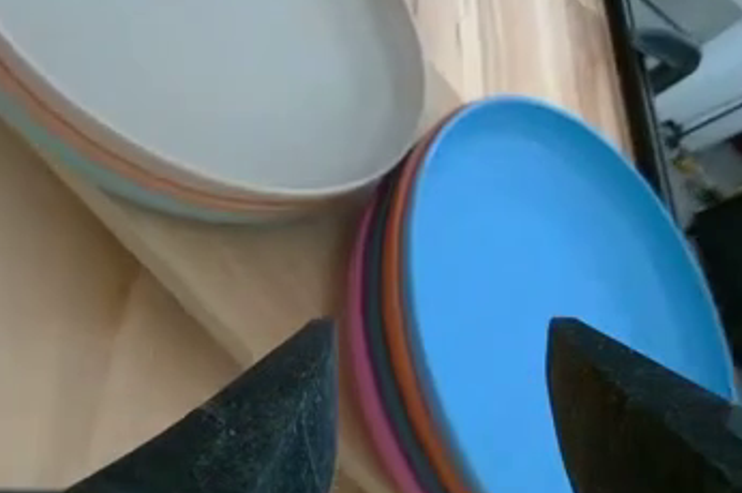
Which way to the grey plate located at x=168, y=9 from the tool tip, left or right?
Looks like left.
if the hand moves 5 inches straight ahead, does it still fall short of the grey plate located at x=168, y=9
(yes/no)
yes
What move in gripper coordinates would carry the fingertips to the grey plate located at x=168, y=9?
Shift 3.6 inches to the left, 1.6 inches up and 6.8 inches forward.
